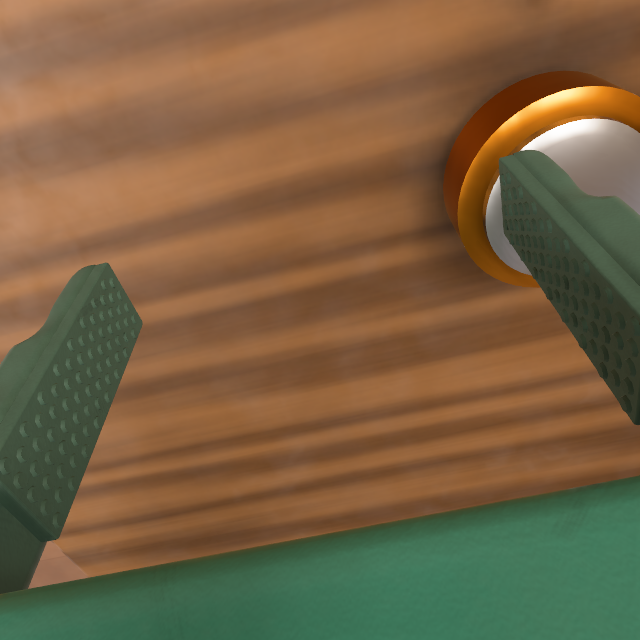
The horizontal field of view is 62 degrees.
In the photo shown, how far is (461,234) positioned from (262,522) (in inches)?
14.57

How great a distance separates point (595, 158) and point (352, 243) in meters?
0.15

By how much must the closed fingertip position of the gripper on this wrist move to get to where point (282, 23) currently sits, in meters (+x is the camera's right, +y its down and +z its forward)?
(-0.016, -0.136, 0.136)

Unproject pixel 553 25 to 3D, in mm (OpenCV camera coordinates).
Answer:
(125, -157, 286)

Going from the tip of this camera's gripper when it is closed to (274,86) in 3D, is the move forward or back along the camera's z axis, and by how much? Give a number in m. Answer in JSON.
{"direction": "forward", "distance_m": 0.154}

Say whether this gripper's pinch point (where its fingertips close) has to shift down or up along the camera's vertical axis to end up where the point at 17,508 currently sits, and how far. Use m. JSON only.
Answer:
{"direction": "down", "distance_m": 0.053}

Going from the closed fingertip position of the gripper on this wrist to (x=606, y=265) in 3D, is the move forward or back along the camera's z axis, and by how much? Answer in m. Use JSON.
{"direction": "back", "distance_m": 0.056}

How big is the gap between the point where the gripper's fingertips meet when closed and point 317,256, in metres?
0.22

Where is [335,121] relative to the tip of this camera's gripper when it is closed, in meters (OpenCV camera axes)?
(0.013, -0.096, 0.166)

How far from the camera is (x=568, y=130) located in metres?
0.26

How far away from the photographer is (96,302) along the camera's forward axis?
0.13 m

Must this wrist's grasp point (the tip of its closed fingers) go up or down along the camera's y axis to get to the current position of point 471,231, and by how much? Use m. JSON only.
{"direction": "up", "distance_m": 0.030}

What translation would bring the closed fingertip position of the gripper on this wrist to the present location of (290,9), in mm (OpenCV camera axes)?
(-11, -141, 132)

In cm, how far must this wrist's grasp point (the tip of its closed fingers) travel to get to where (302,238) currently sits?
21.3

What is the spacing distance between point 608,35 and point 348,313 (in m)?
0.23

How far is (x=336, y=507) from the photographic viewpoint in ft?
1.73

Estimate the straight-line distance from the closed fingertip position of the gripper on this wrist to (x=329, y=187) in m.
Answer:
0.20

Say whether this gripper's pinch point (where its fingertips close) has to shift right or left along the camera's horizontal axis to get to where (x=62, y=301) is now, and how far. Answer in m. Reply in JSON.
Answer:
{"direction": "left", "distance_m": 0.059}

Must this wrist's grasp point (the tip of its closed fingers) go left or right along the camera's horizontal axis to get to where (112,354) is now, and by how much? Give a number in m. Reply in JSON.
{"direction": "left", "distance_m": 0.049}

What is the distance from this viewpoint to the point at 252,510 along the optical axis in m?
0.53
